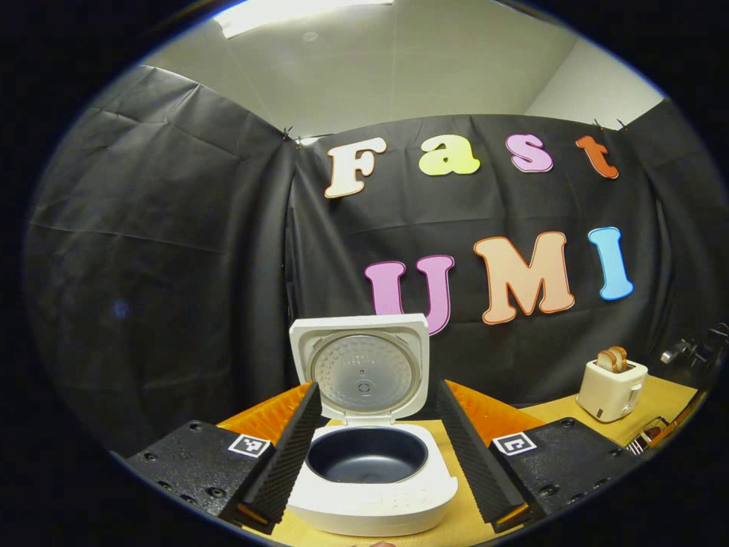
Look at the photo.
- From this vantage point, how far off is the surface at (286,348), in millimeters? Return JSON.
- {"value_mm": 770}
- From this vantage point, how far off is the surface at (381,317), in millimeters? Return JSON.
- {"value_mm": 368}
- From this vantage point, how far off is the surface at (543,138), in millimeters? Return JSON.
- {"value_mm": 622}
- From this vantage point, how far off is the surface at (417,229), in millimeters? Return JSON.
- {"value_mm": 766}
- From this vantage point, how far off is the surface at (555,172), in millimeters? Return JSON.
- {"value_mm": 599}
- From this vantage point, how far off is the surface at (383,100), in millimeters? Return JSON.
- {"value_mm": 1435}
